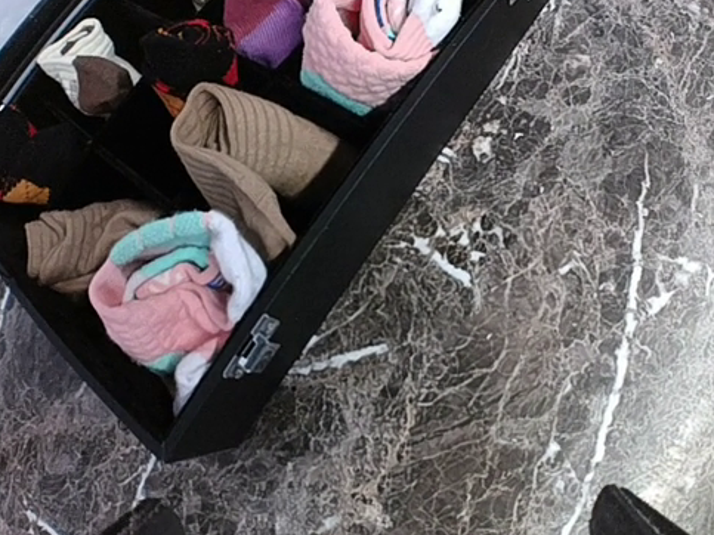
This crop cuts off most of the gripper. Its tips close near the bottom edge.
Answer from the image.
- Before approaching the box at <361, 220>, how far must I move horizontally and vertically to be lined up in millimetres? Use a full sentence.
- The alignment correction needed for the box at <361, 220> in the gripper's own frame is 10mm left and 9mm up.
